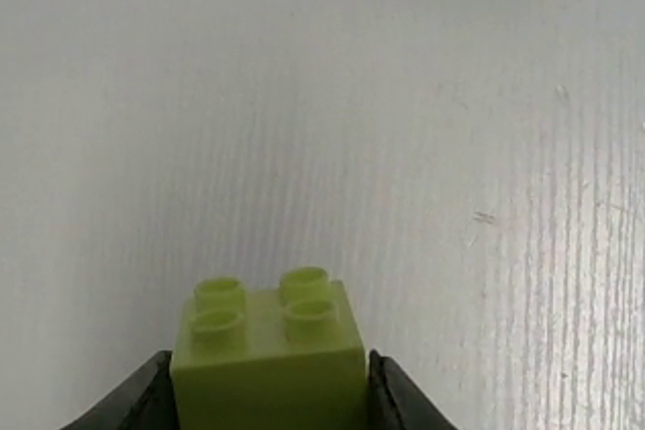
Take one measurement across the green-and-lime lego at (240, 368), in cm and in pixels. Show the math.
True size ≈ 3.1 cm
Opposite edges: (172, 377), (364, 353)
Apparent size = √((364 − 172)² + (377 − 353)²) = 193 px
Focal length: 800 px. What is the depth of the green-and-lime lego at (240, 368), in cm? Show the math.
Depth = focal length × true size / apparent size = 800 × 3.1 / 193 = 12.8 cm
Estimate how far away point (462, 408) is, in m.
0.264
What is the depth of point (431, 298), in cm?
26.8
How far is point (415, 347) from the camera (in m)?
0.267
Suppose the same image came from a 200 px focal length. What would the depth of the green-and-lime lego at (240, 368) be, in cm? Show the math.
Depth = focal length × true size / apparent size = 200 × 3.1 / 193 = 3.2 cm
